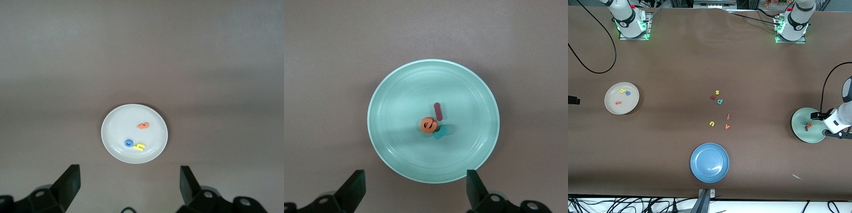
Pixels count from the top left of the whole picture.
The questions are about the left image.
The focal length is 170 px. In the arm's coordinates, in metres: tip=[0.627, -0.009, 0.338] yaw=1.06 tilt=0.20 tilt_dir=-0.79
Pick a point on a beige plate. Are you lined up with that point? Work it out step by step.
Beige plate: pixel (111, 120)
Where the gripper would land: (144, 91)
Gap right in the image ≈ -0.099 m
Gap up in the image ≈ -0.087 m
Image right, in the arm's axes = (cos(yaw), sin(yaw)) = (cos(1.06), sin(1.06)) = (0.489, 0.872)
Image up, in the arm's axes = (-sin(yaw), cos(yaw)) = (-0.872, 0.489)
Move = gap right × image right + gap up × image up = -0.099 × (0.489, 0.872) + (-0.087) × (-0.872, 0.489) = (0.027, -0.129) m
Goal = tip + move = (0.627, -0.009) + (0.027, -0.129) = (0.654, -0.138) m
Length of the move = √(0.027² + (-0.129)²) = 0.132 m
Lined up (within 0.02 m)? 0.132 ≥ 0.02, so no
